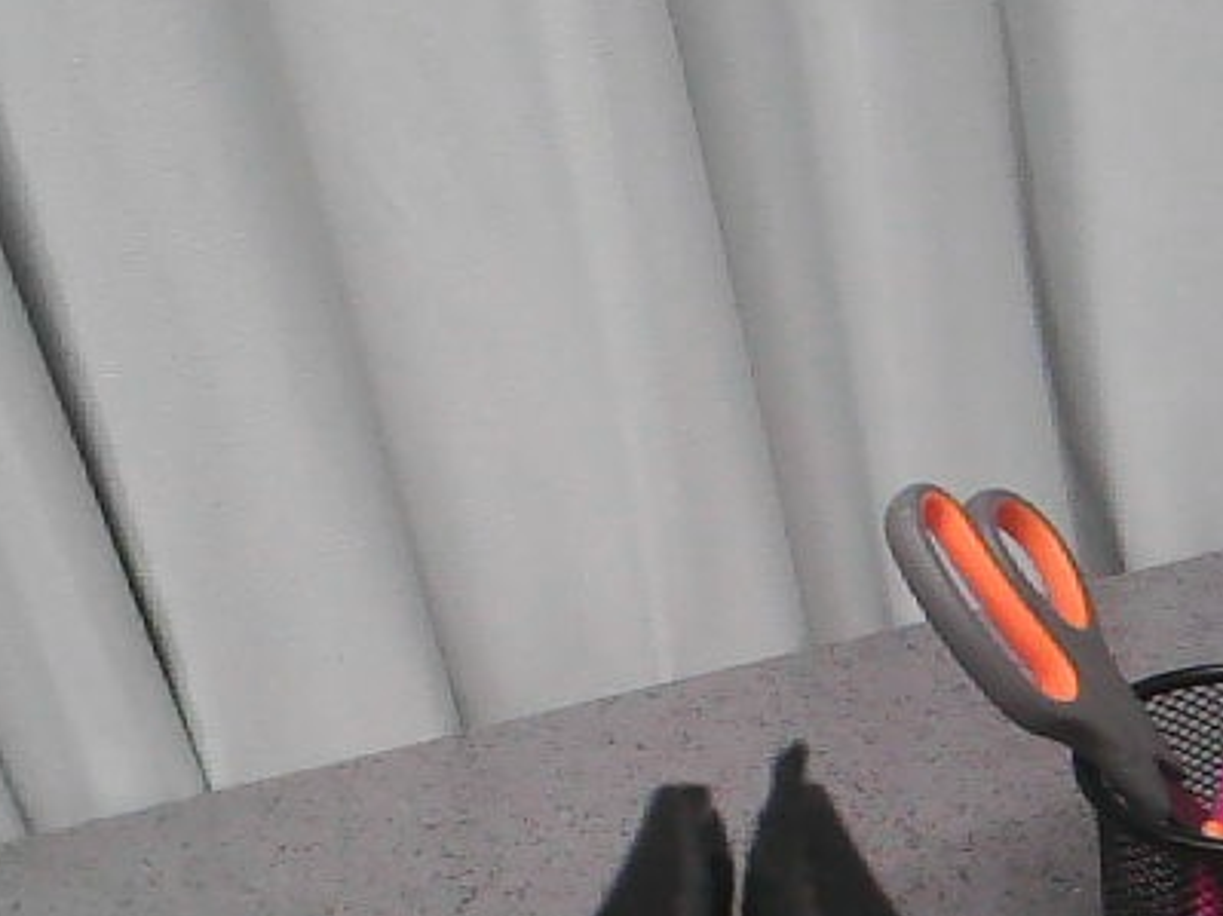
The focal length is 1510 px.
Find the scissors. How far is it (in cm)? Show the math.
Pixel: (1025, 638)
Opposite edges: (942, 491), (1129, 801)
Span in the image = sqrt((1129 - 942)^2 + (801 - 491)^2) = 362 px
Actual span: about 9.0 cm
Distance = focal length * actual span / span in the image = 1510 * 9.0 / 362 = 37.5 cm
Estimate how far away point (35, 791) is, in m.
0.630
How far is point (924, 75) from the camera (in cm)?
61.6
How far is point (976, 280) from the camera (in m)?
0.654
